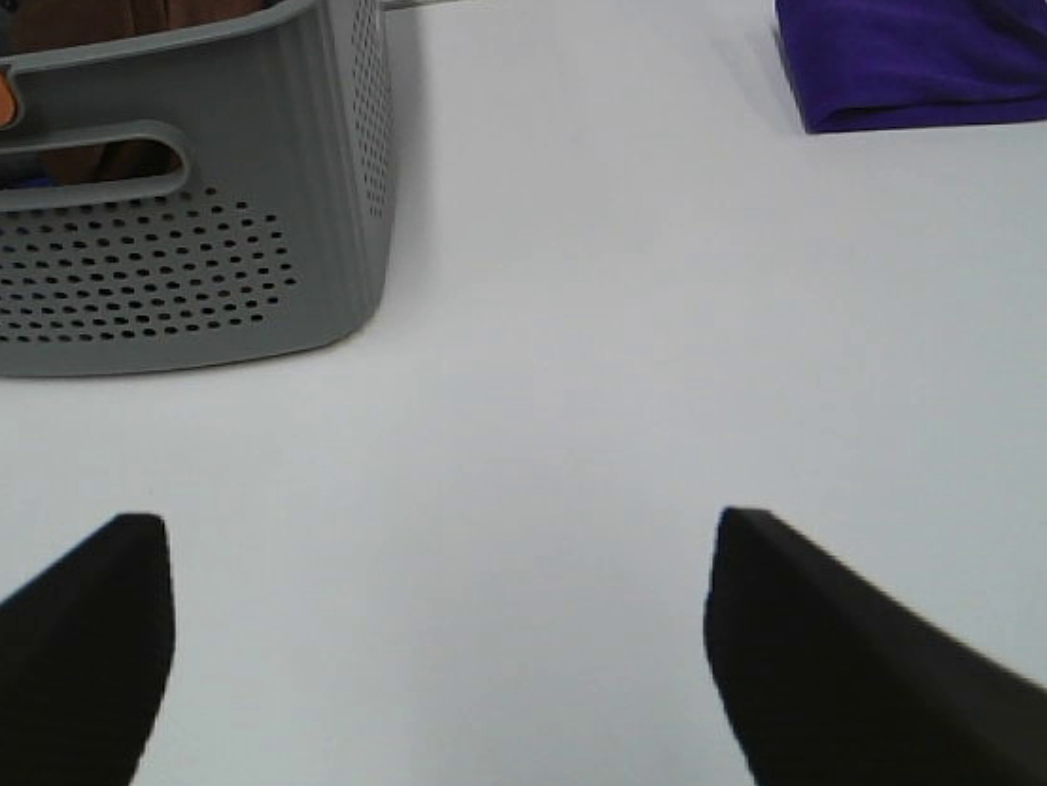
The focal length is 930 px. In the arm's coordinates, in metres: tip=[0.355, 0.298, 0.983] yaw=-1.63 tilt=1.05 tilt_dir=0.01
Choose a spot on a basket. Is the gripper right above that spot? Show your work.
Basket: pixel (239, 256)
Where the gripper would land: below the picture
Offset right in the picture ≈ -0.107 m
Offset up in the picture ≈ 0.238 m
Picture right, in the arm's axes = (cos(yaw), sin(yaw)) = (cos(-1.63), sin(-1.63)) = (-0.059, -0.998)
Picture up, in the arm's axes = (-sin(yaw), cos(yaw)) = (0.998, -0.059)
Move = offset right * picture right + offset up * picture up = -0.107 * (-0.059, -0.998) + 0.238 * (0.998, -0.059) = (0.244, 0.093) m
Goal = tip + move = (0.355, 0.298) + (0.244, 0.093) = (0.599, 0.391) m
Length of the move = sqrt(0.244^2 + 0.093^2) = 0.261 m
Lined up (within 0.02 m)? 0.261 >= 0.02, so no
